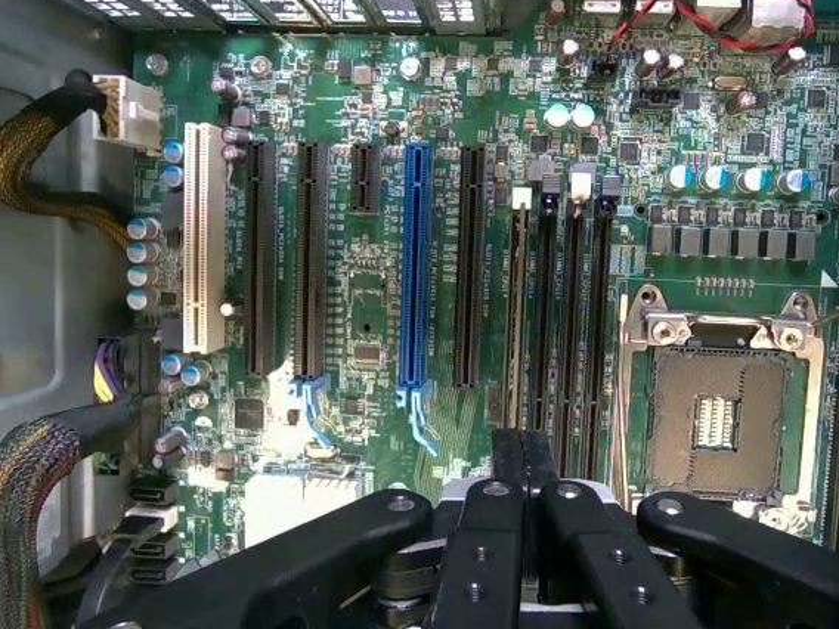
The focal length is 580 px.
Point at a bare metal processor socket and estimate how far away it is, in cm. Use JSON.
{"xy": [720, 415], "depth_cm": 21.9}
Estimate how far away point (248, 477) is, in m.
0.233
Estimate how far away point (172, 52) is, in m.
0.222
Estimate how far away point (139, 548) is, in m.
0.227
